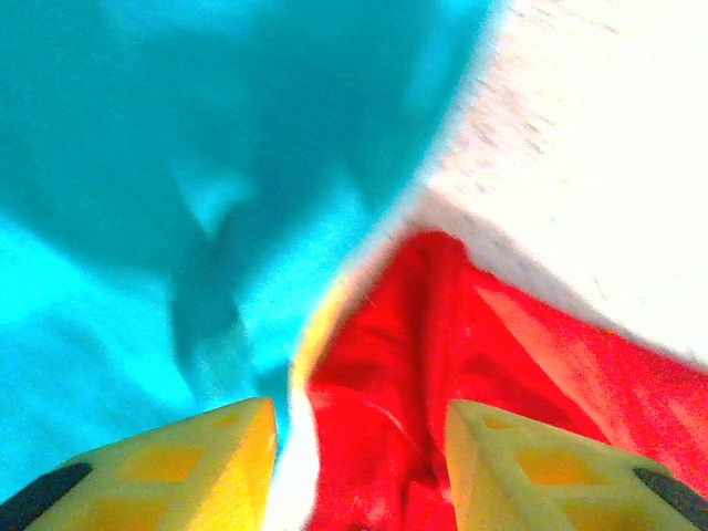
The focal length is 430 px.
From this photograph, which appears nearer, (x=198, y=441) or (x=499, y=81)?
(x=198, y=441)

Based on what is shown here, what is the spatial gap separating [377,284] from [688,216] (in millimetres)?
145

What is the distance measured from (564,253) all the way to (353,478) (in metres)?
0.133

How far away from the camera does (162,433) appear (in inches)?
2.91

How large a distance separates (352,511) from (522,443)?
0.138 metres

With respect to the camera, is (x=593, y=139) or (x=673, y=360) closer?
(x=593, y=139)

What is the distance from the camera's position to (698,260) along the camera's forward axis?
0.196 m

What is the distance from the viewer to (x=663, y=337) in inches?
7.87

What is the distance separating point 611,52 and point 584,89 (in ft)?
0.059

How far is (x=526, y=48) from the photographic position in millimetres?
172

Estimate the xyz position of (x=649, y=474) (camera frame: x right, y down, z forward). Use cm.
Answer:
(4.3, 3.0, 6.2)

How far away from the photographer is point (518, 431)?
2.92 inches

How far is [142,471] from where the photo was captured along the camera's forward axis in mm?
65

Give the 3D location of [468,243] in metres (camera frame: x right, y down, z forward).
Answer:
(0.048, -0.009, 0.182)

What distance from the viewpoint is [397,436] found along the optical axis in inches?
6.84

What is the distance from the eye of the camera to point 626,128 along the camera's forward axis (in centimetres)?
18.2

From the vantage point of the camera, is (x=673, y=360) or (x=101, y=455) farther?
(x=673, y=360)

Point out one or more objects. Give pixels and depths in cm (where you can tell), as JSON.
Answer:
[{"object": "teal shirt", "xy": [167, 167]}, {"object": "red shirt", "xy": [441, 365], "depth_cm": 15.9}]
